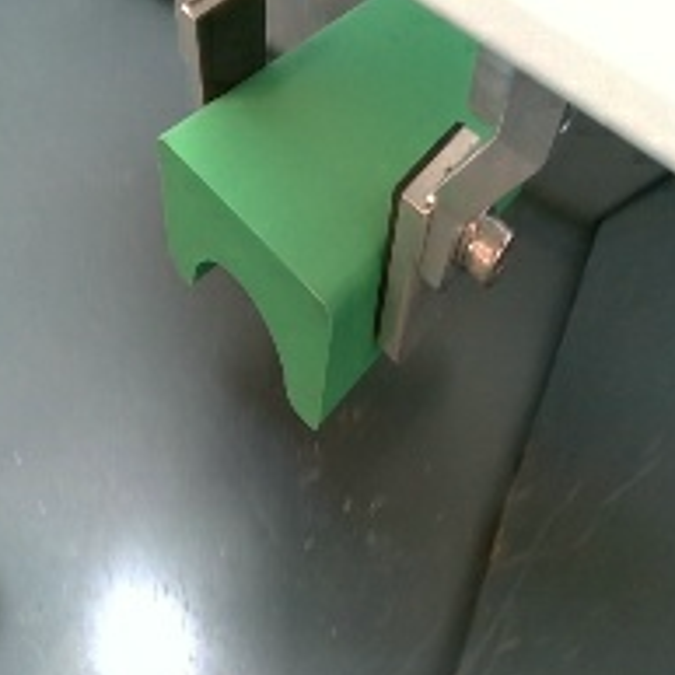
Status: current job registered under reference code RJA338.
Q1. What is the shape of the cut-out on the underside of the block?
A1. A rounded arch

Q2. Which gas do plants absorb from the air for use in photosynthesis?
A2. Plants absorb carbon dioxide from the air for photosynthesis.

Q3. which of the spot at (x=414, y=127) and the spot at (x=505, y=110) does the camera see from farther away
A3. The spot at (x=414, y=127)

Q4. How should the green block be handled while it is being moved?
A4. It should be held firmly by its two flat, opposite sides and lowered gently onto a clear surface.

Q5. By what amount is the spot at (x=253, y=89) deeper than the spot at (x=484, y=155)?
A5. 43 millimeters

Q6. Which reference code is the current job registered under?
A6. The current job is registered under reference code RJA338.

Q7. Need the closer of the spot at (x=536, y=306) and the point seen at (x=96, y=410) to the camera.
A7. The point seen at (x=96, y=410)

Q8. What's the length of the vector from the point seen at (x=96, y=410) to the spot at (x=414, y=127)?
A8. 118 millimeters

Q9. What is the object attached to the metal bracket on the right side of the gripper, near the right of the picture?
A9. A metal bolt or screw

